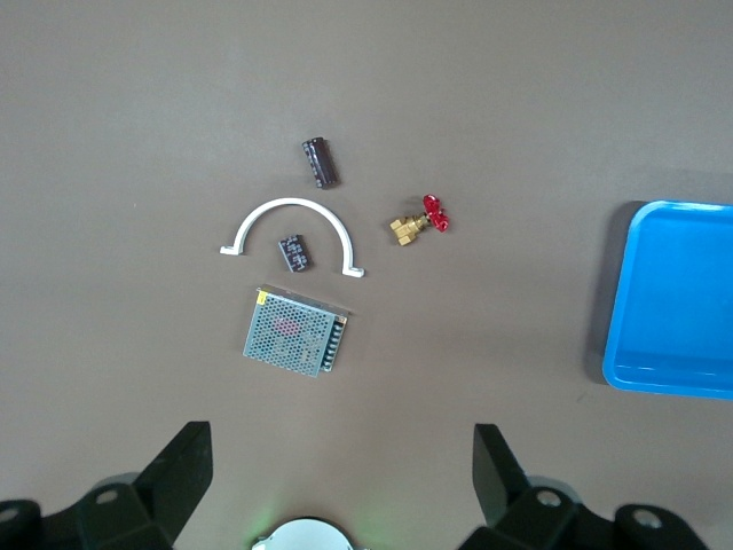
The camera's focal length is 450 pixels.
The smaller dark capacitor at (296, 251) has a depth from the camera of 60 cm.
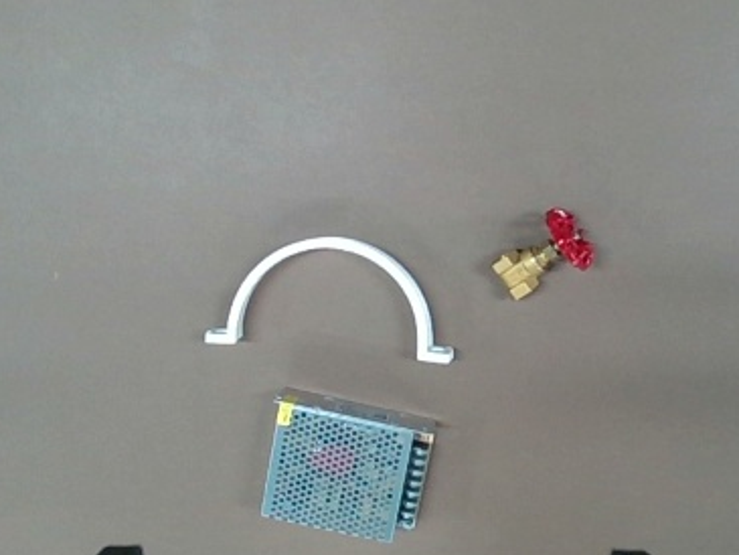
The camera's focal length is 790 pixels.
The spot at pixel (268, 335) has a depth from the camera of 66 cm.
